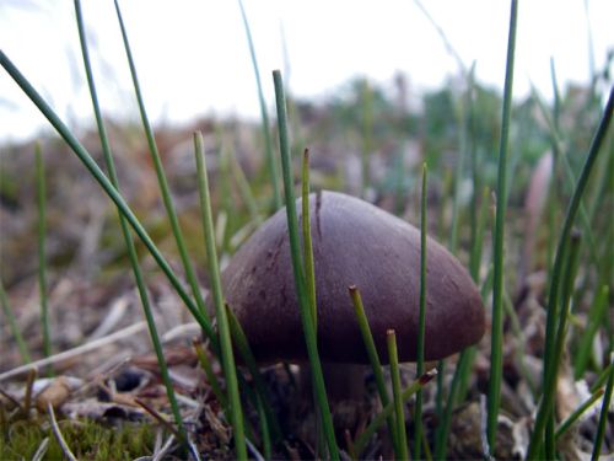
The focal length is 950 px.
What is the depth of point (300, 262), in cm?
12.8
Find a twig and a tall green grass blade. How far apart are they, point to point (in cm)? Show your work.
Twig: pixel (30, 391), depth ≈ 15.7 cm
Tall green grass blade: pixel (42, 246), depth ≈ 17.6 cm
Gap in the image plane ≈ 2.4 cm
Depth gap = 17.6 - 15.7 = 1.9 cm
Distance = √(gap in the image plane² + depth gap²) = √(2.4² + 1.9²) = 3.1 cm
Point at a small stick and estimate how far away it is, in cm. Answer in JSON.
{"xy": [159, 417], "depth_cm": 13.8}
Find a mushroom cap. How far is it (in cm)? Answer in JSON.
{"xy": [343, 267], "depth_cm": 14.2}
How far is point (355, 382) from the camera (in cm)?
16.5
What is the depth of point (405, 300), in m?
0.140
